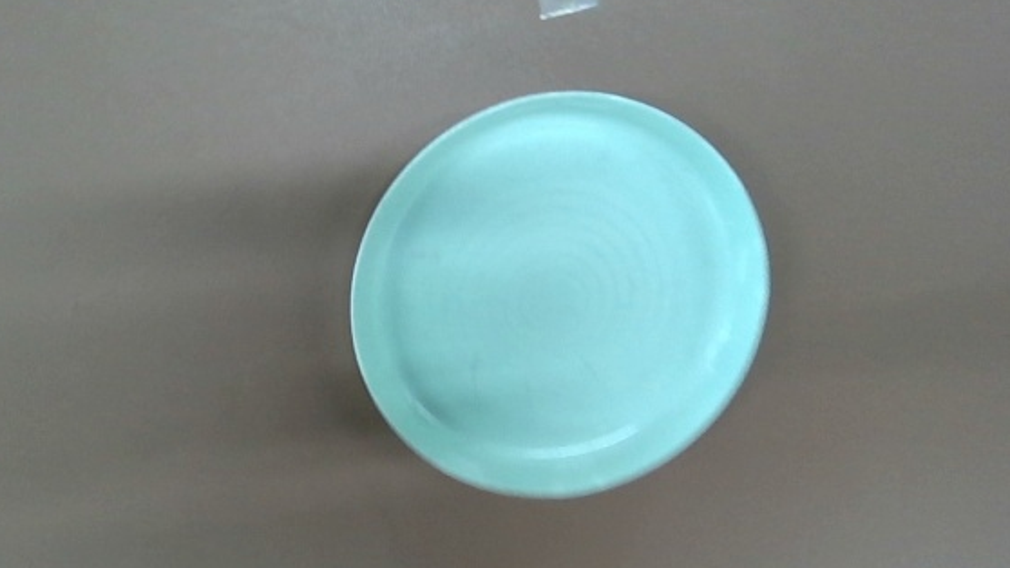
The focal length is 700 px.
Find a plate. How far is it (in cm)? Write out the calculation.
Location: (562, 279)
Edges: (352, 294), (766, 294)
Span in pixels = 766 - 352 = 414 px
True span: about 18.6 cm
Distance = focal length * true span / span in pixels = 700 * 18.6 / 414 = 31.4 cm
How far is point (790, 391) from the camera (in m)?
0.349
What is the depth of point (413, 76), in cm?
28.5
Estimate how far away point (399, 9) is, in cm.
27.6
